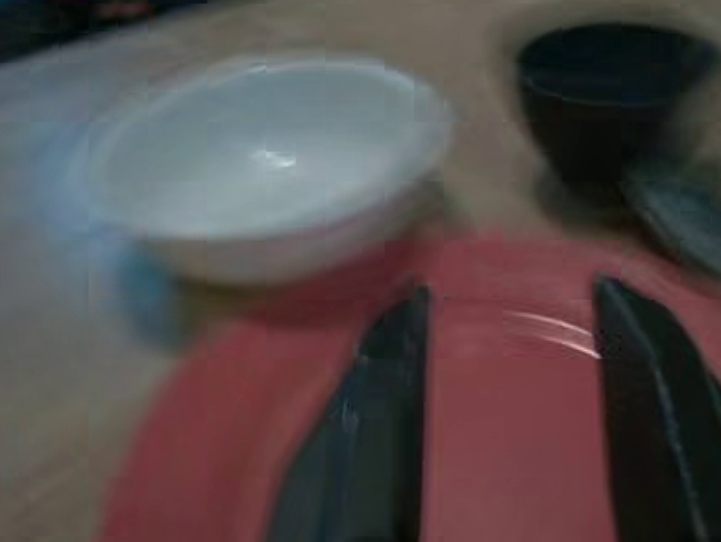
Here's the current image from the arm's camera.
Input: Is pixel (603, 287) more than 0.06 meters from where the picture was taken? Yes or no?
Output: Yes
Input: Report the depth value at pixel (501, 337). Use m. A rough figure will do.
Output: 0.28 meters
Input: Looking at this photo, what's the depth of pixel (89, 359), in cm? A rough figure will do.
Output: 32 centimeters
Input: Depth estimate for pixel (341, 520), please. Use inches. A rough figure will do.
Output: 3 inches
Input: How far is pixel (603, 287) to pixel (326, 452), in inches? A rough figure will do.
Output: 2 inches
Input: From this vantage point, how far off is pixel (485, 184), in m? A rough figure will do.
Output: 0.37 meters
